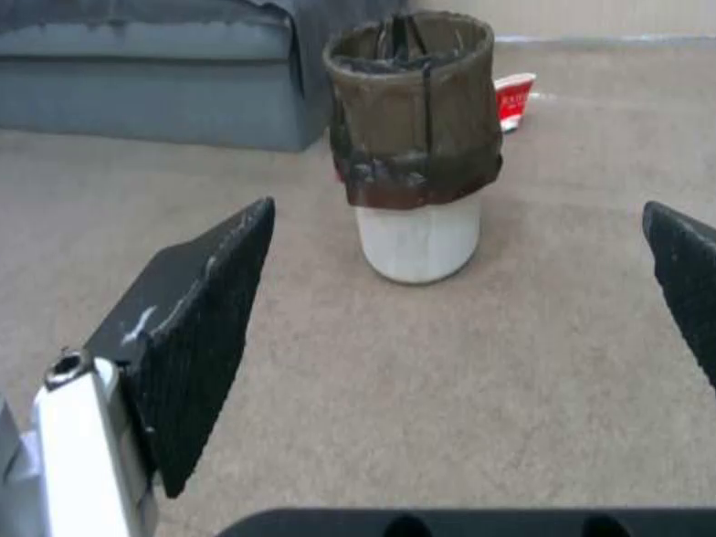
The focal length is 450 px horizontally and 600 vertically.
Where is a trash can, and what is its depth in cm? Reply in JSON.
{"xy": [415, 135], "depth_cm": 55.3}
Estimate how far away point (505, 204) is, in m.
0.801
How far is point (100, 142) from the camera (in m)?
1.182
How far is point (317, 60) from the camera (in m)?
0.958
